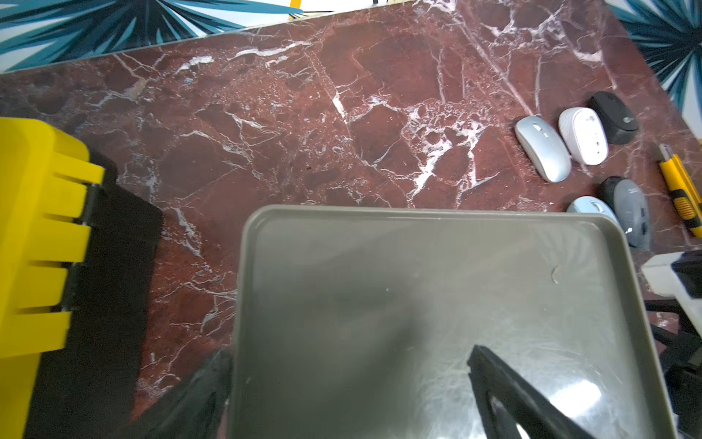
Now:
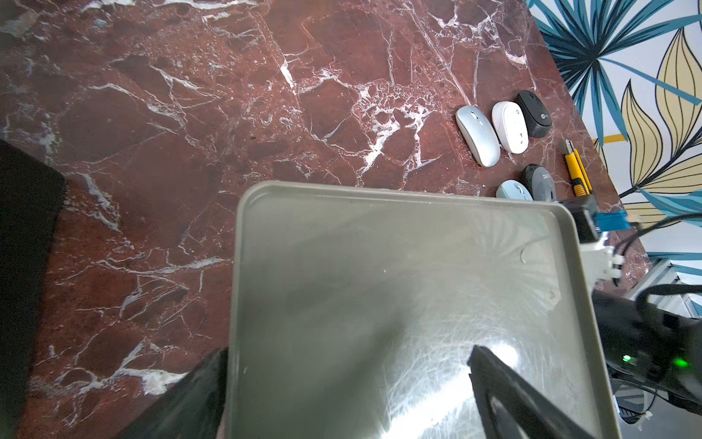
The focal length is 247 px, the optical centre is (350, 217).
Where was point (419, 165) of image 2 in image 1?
[474, 184]
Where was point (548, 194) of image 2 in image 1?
[638, 211]
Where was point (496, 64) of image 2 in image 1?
[563, 67]
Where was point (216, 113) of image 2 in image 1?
[277, 148]
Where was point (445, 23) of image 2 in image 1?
[500, 31]
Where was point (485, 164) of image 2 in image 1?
[552, 179]
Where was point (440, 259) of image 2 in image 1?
[506, 312]
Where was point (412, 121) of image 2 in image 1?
[466, 138]
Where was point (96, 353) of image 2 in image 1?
[183, 363]
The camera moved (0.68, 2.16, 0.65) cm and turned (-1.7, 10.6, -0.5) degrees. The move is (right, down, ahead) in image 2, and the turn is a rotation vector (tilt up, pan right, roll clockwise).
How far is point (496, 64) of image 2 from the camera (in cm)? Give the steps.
In image 1: (563, 67)
Lens distortion: small, but non-square pixels can throw off triangulation
Depth by eye ≈ 51.9 cm
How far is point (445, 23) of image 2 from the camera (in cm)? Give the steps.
In image 1: (500, 31)
Lens distortion: small, but non-square pixels can throw off triangulation
Depth by eye ≈ 49.4 cm
